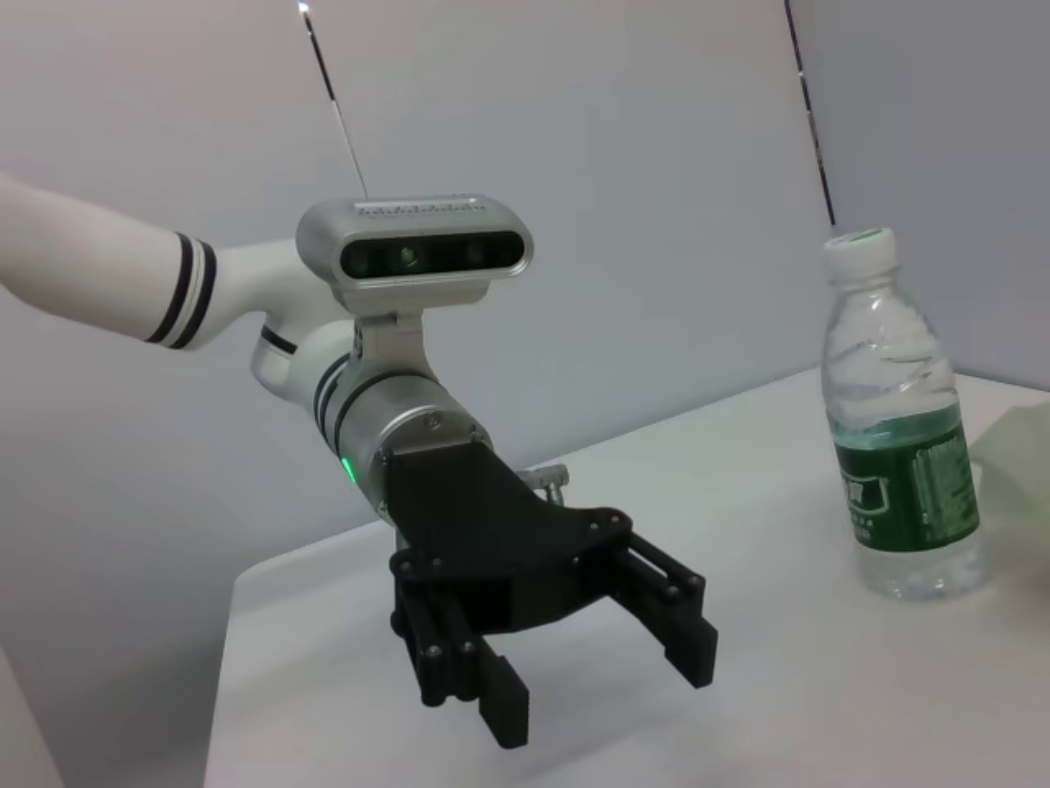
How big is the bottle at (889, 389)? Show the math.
Physical span ≈ 17.7 cm
Endpoints: (861, 233), (927, 598)
Apparent span = √((927 − 861)² + (598 − 233)²) = 371 px
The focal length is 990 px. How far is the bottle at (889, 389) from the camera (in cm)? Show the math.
Depth = focal length × physical span ÷ apparent span = 990 × 17.7 ÷ 371 = 47.2 cm
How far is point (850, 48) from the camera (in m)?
0.81
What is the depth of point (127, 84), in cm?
74.9
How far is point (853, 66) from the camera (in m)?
0.81
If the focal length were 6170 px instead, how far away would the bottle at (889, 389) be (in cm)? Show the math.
Depth = focal length × physical span ÷ apparent span = 6170 × 17.7 ÷ 371 = 294.4 cm
